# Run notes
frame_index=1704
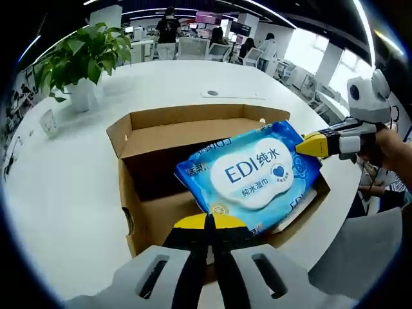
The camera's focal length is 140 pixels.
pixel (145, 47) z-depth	215.6 cm
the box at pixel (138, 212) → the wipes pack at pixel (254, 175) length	14.8 cm
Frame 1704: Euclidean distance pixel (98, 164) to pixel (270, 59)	424.5 cm
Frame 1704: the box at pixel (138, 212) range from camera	14.2 cm
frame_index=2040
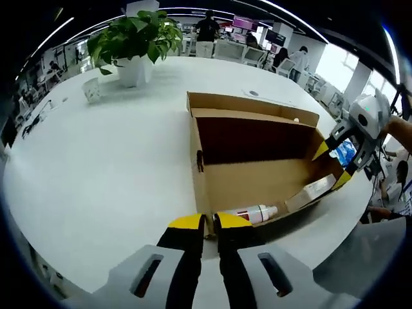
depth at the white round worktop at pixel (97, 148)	22.7 cm
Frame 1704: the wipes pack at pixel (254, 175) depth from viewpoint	14.4 cm
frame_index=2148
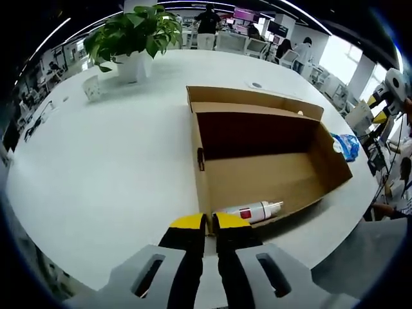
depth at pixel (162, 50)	32.9 cm
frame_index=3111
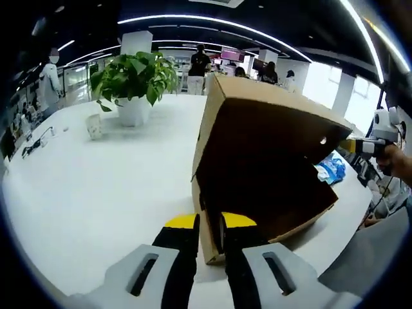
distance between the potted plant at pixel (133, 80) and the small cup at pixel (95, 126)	22.3 cm
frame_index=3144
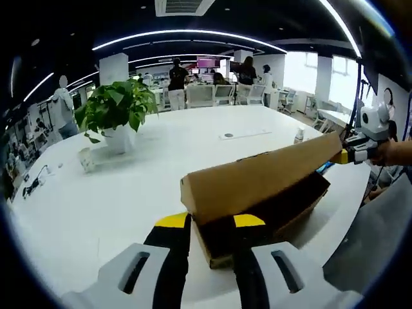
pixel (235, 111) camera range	100.7 cm
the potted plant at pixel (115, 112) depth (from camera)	36.4 cm
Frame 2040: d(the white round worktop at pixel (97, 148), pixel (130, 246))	22.1 cm
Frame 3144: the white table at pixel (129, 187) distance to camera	33.4 cm
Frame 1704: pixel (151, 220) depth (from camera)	17.5 cm
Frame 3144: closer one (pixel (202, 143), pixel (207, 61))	pixel (202, 143)
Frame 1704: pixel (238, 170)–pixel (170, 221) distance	13.0 cm
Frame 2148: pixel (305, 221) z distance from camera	18.9 cm
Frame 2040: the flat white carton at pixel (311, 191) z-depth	16.7 cm
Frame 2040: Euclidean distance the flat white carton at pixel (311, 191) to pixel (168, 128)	31.0 cm
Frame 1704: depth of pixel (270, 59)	290.9 cm
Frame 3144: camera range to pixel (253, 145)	53.6 cm
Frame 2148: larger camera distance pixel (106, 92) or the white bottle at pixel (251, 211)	pixel (106, 92)
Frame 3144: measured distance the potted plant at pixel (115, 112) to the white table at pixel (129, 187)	24.9 cm
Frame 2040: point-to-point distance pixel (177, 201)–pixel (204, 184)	9.7 cm
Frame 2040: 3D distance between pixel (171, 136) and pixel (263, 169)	20.1 cm
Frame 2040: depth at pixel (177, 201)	19.8 cm
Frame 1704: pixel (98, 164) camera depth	21.3 cm
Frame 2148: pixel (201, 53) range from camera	70.2 cm
